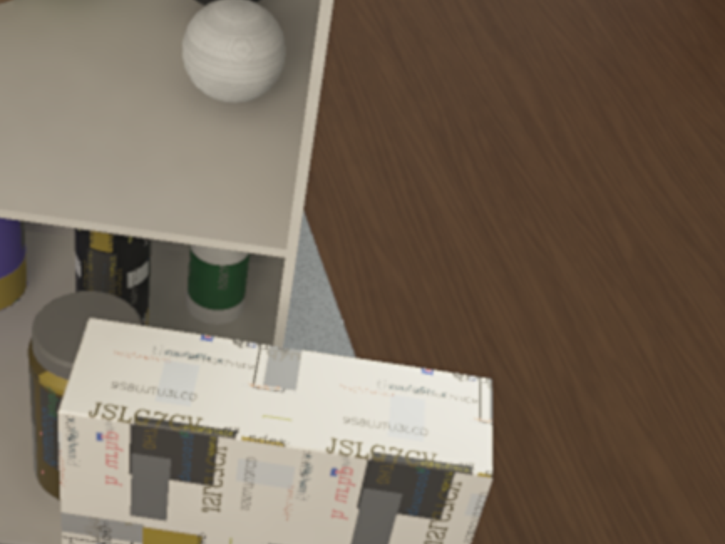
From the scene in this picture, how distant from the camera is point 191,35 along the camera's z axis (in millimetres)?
679

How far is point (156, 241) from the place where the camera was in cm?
101.6

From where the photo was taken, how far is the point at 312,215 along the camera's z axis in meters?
2.44

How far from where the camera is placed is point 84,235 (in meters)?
0.85

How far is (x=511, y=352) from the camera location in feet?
7.37

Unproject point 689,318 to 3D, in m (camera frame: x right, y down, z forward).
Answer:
(0.608, 0.087, 2.379)

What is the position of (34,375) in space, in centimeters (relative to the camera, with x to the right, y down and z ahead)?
(-19.7, 6.2, 75.9)

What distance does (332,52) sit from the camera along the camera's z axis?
113.14 inches

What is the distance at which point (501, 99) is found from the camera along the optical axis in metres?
2.83

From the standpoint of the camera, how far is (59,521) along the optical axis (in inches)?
32.18

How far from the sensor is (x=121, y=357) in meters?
0.56
